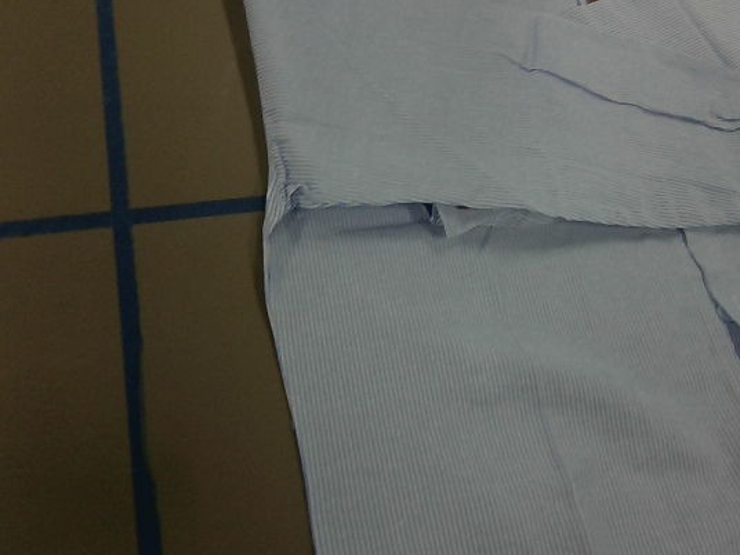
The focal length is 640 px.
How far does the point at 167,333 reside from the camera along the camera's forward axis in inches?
13.12

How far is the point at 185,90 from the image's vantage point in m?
0.393

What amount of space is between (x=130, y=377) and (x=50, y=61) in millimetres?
204

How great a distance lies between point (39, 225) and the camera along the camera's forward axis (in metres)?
0.347

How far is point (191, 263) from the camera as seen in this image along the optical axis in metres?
0.350

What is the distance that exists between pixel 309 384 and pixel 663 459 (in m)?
0.194

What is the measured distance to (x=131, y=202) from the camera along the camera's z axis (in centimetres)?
35.9

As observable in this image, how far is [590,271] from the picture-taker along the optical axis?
382 mm

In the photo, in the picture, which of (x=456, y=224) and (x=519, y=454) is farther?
(x=456, y=224)

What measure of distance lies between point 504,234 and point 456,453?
0.132 meters

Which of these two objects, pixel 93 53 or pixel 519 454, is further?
pixel 93 53

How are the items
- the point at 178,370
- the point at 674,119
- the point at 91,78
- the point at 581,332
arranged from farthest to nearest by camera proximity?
the point at 674,119 > the point at 91,78 > the point at 581,332 > the point at 178,370

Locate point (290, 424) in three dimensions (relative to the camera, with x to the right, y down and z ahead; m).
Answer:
(-0.039, 0.073, 0.324)

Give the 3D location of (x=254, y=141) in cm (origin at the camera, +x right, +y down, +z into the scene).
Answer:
(-6.9, -8.2, 38.6)

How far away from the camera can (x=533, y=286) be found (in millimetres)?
369

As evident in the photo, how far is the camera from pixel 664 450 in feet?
1.127

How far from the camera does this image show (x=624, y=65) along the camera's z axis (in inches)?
17.88

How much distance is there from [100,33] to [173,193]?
124 mm

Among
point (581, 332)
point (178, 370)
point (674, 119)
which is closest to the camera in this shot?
point (178, 370)

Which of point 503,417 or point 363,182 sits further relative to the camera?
point 363,182

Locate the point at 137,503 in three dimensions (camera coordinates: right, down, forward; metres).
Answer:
(-0.106, 0.103, 0.300)

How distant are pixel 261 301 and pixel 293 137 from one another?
10.5 centimetres

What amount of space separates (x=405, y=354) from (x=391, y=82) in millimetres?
185
